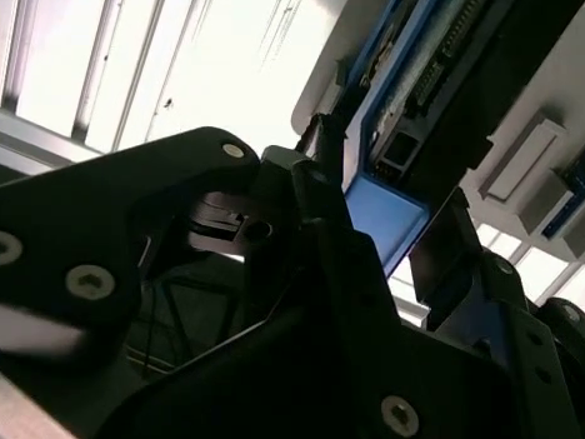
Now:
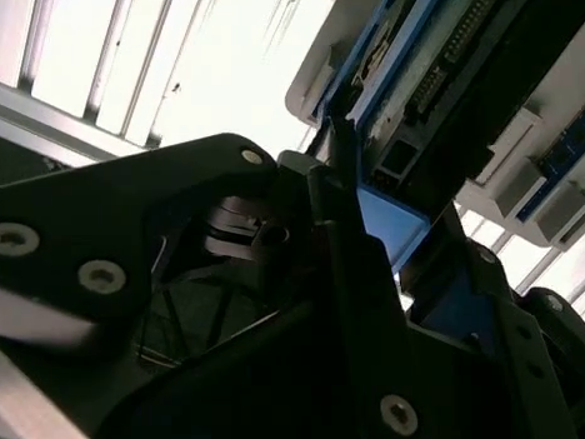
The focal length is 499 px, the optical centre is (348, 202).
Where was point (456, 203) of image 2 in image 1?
[472, 215]
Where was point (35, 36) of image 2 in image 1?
[18, 54]
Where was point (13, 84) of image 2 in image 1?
out of view
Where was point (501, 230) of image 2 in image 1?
[519, 242]
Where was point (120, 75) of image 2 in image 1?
[110, 92]
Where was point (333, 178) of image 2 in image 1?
moved
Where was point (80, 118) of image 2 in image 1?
[68, 137]
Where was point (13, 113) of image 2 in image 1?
out of view
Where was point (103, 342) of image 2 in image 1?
on the gripper
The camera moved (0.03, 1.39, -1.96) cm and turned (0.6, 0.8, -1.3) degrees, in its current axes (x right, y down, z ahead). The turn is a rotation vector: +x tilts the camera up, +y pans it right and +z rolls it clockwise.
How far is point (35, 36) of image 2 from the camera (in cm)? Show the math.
Same point in image 1: (18, 54)
Lens distortion: too large to triangulate
Depth by eye ≈ 28.2 cm
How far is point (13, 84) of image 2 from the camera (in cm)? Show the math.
Same point in image 1: out of view, so can't triangulate
Depth by eye ≈ 29.4 cm
